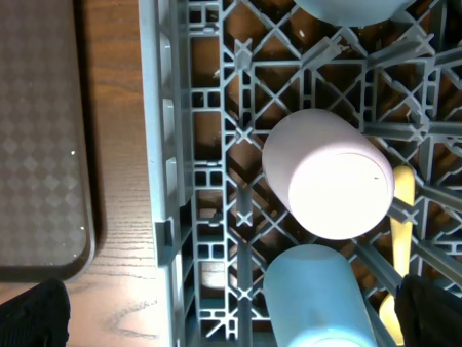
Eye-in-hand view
Q1. How far do the fingertips need to slide left or right to match up with the white-pink cup at (337, 175) in cm? Return JSON. Positive means left.
A1. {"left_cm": -6}

Q2. After going 6.2 centimetres forward, am I still short of the white-pink cup at (337, 175)? Return JSON.
A2. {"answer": true}

